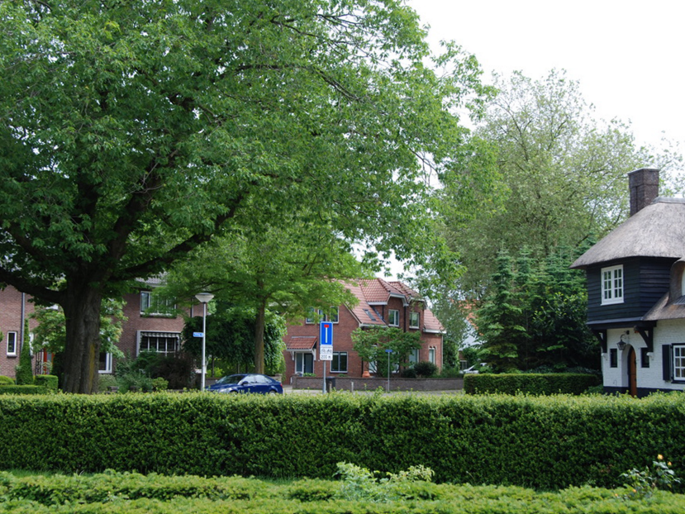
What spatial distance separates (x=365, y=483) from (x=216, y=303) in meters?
38.4

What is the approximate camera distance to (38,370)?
45.8 metres

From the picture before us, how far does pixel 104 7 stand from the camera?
1712 cm

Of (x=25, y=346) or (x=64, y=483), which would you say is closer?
(x=64, y=483)

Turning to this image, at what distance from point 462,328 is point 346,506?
1613 inches

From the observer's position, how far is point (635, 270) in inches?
1265

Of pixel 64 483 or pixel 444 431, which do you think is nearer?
pixel 64 483

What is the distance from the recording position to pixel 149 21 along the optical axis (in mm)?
17292

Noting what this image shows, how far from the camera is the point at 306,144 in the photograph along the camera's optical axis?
57.6 feet

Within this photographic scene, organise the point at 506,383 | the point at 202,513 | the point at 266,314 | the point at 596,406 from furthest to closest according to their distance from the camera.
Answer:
the point at 266,314, the point at 506,383, the point at 596,406, the point at 202,513

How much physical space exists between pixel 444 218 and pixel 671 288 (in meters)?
15.2

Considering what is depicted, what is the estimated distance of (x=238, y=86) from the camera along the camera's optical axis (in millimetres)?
18225

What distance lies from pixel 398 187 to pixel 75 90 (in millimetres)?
7383

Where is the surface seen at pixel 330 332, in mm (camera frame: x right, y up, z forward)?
(-379, -2486, 24920)

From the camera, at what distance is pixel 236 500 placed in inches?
332

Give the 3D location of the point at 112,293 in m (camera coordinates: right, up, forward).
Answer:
(-6.28, -1.00, 20.79)

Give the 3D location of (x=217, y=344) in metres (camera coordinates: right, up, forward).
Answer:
(-7.56, -5.28, 46.02)

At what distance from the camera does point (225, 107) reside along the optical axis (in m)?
17.1

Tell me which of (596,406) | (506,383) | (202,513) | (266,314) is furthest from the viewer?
(266,314)

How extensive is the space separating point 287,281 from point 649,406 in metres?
26.7

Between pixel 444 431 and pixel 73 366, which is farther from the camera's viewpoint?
pixel 73 366

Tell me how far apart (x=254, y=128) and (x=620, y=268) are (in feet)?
71.8

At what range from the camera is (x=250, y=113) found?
17019mm
